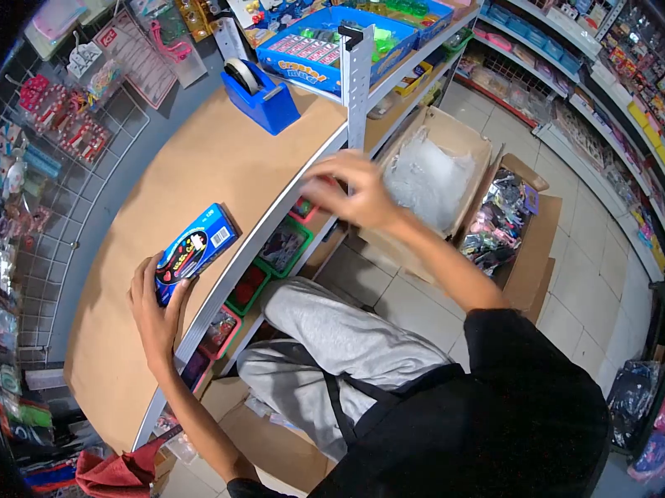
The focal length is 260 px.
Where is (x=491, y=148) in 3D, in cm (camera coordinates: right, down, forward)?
(44.0, -28.6, 57.5)

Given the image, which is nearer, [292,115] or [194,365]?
[292,115]

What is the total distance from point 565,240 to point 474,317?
1.364m

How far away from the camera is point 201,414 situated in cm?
28.8

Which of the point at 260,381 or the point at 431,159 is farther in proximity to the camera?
the point at 431,159

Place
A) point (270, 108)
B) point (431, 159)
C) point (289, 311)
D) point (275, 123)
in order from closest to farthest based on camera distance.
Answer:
point (270, 108) → point (275, 123) → point (289, 311) → point (431, 159)

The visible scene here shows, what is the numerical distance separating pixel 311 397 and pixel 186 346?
11.51 inches

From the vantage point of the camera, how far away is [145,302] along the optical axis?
0.283 m

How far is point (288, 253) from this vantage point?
603mm

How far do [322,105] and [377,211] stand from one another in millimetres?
226

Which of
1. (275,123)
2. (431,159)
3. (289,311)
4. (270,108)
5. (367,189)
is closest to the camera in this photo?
(367,189)

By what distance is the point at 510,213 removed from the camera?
2.093 ft

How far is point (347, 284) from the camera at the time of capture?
3.584 feet

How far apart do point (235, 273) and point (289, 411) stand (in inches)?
13.83

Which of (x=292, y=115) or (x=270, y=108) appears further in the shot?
(x=292, y=115)

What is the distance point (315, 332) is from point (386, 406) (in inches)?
7.85

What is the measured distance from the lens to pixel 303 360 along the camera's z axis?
62.2cm

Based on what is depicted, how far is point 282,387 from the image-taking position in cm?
52.9

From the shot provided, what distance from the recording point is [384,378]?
0.436 m

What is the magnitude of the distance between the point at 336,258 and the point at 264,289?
565 millimetres

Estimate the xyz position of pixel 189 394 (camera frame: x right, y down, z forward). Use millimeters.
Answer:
(-219, 217, 296)

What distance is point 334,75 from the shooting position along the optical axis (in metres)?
0.343

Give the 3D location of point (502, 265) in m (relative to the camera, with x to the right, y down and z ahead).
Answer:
(0.498, 0.046, 0.635)
